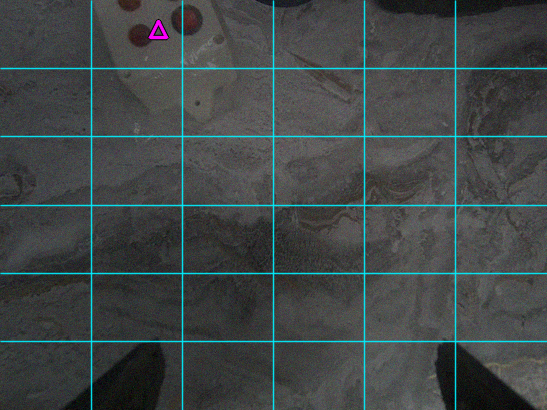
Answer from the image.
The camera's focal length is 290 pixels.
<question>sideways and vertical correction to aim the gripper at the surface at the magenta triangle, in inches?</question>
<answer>2.9 to the left / 3.6 up</answer>
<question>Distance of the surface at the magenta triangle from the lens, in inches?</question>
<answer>6.0</answer>
